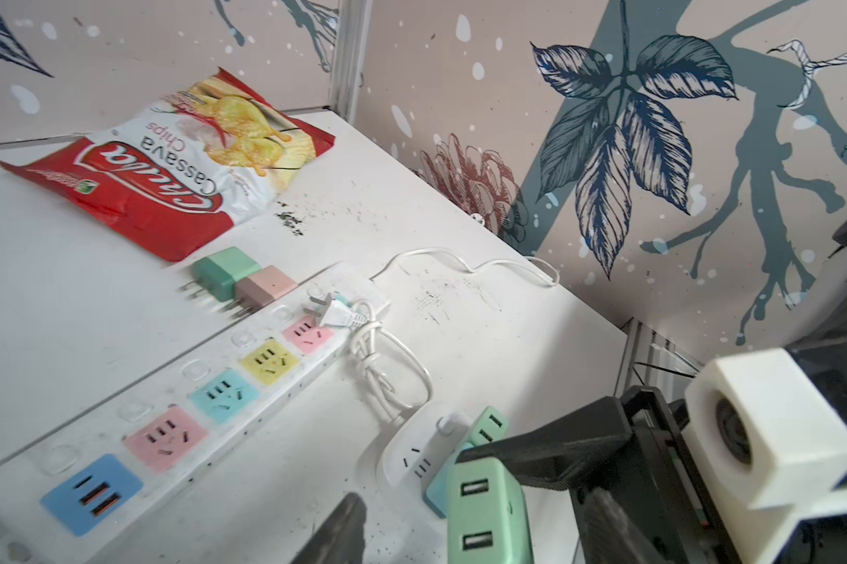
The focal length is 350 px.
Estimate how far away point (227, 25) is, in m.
0.52
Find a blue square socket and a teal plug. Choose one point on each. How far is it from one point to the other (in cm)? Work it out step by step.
Blue square socket: pixel (83, 501), depth: about 21.3 cm
Teal plug: pixel (487, 512), depth: about 13.8 cm
Offset across the image: about 24.4 cm
Depth offset = 21.3 - 13.8 = 7.5 cm
Straight-line distance = sqrt(offset across the image^2 + depth offset^2) = sqrt(24.4^2 + 7.5^2) = 25.5 cm
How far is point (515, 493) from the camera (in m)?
0.15
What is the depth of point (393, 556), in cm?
28.2
